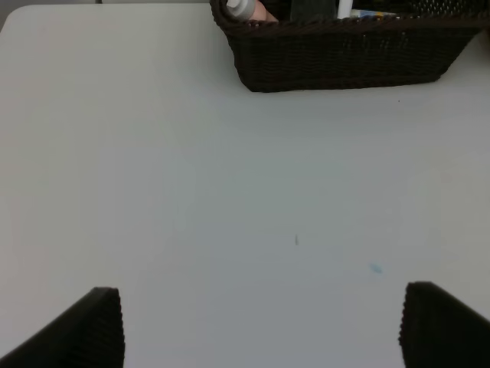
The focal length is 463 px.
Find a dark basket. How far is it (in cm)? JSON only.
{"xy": [344, 58], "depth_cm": 46.6}
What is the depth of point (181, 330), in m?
0.374
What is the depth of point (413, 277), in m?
0.404
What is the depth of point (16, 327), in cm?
37.2
